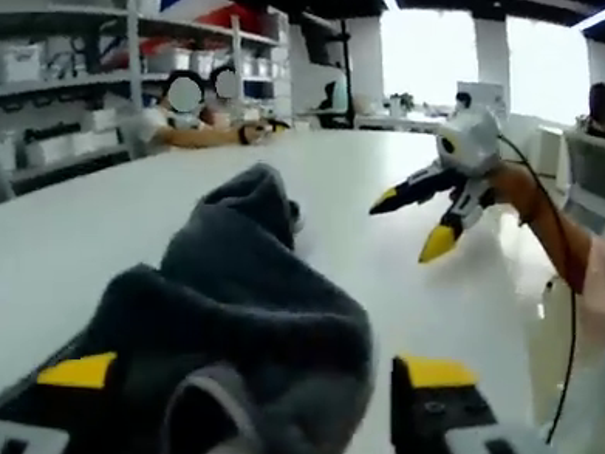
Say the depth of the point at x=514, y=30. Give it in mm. About 4293 mm.
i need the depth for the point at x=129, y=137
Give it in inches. About 56.4 in.
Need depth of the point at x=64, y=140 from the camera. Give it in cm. About 173.5 cm.
